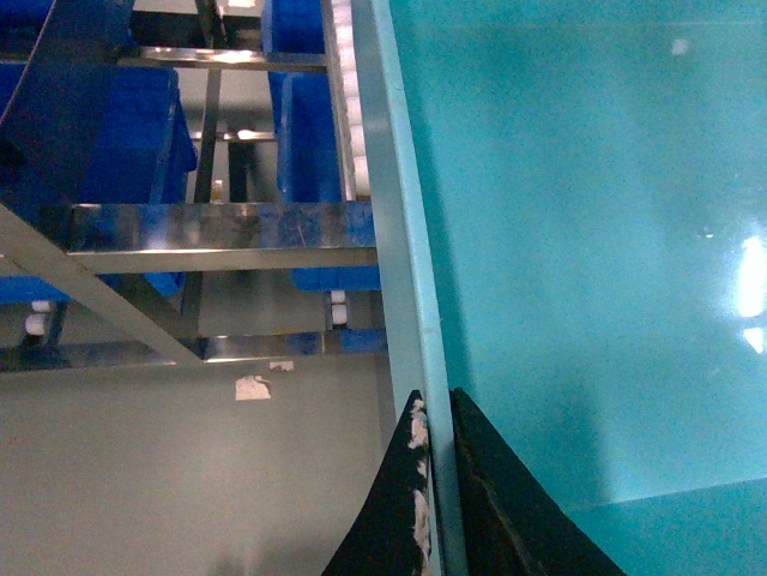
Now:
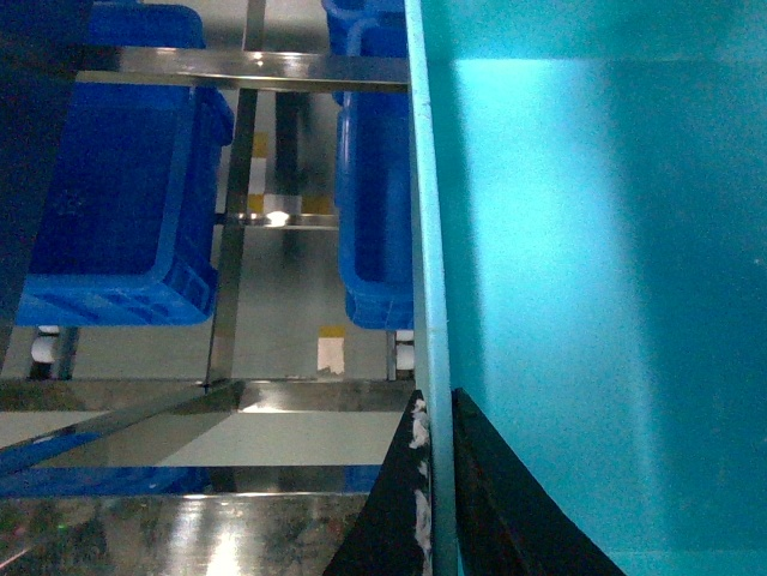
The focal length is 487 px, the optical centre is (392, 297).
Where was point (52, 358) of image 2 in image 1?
[42, 331]
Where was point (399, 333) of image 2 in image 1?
[333, 293]
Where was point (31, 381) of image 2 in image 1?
[23, 347]
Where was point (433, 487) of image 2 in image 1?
on the gripper
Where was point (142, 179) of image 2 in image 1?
[124, 195]
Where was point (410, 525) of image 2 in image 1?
on the gripper
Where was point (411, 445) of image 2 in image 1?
on the gripper
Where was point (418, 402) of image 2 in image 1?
on the gripper
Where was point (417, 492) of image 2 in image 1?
on the gripper
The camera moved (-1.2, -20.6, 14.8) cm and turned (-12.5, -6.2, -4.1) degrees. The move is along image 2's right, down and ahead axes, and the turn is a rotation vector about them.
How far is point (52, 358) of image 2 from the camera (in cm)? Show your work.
In image 1: (42, 331)
Lens distortion: small
Without the rotation = (42, 331) rotated by (12.5, 6.2, 4.1) degrees = (115, 203)
Disparity in y = 203 − 358 = -155 px
Pixels from centre = 203 − 297 = -94 px
Depth = (focal length × move down − pixels from centre × move ahead) / disparity = (487 × (-20.6) − (-94) × 14.8) / (-155) = (-10032.2 − (-1391.2)) / (-155) = -8641 / (-155) = 55.7 cm
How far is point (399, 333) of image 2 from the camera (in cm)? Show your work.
In image 1: (333, 293)
Lens distortion: small
Without the rotation = (333, 293) rotated by (12.5, 6.2, 4.1) degrees = (390, 183)
Disparity in y = 183 − 333 = -150 px
Pixels from centre = 183 − 297 = -114 px
Depth = (focal length × move down − pixels from centre × move ahead) / disparity = (487 × (-20.6) − (-114) × 14.8) / (-150) = (-10032.2 − (-1687.2)) / (-150) = -8345 / (-150) = 55.6 cm
